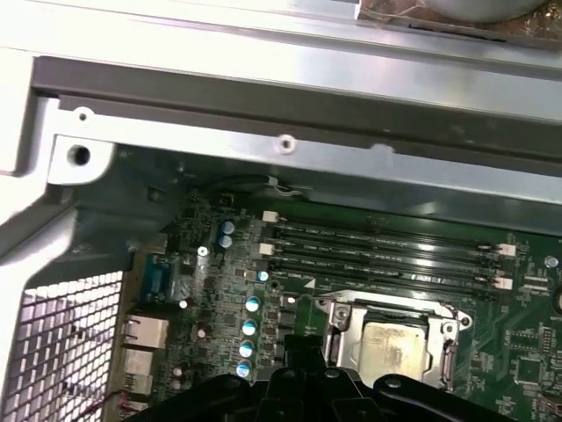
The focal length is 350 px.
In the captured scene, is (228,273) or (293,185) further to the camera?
(228,273)

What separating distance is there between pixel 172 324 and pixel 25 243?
128mm

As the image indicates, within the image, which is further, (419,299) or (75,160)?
(419,299)

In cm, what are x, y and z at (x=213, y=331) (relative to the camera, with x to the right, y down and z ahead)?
(-4.2, 7.6, 22.7)

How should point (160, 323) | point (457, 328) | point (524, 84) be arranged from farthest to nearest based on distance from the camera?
point (524, 84), point (457, 328), point (160, 323)

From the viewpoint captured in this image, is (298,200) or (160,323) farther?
(298,200)

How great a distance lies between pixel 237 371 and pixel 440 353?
12.8 centimetres

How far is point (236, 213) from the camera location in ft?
0.76

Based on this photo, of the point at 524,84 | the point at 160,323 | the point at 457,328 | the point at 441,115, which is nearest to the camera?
the point at 441,115

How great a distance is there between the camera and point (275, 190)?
0.695 feet

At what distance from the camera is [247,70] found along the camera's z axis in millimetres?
262

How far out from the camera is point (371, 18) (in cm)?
25.8

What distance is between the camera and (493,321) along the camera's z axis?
0.23 m

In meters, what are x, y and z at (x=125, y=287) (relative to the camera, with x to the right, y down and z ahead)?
(-0.087, 0.041, 0.196)

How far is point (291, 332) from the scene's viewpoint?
0.22m

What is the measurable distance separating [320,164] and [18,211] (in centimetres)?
7.5

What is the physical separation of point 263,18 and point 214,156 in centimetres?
22.5

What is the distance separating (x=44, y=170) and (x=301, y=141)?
2.52 inches

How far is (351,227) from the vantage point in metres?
0.23

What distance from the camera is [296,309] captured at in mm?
225

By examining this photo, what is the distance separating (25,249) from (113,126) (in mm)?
47

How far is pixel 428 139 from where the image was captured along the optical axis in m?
0.08

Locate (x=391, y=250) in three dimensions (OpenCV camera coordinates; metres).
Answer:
(0.073, 0.023, 0.227)
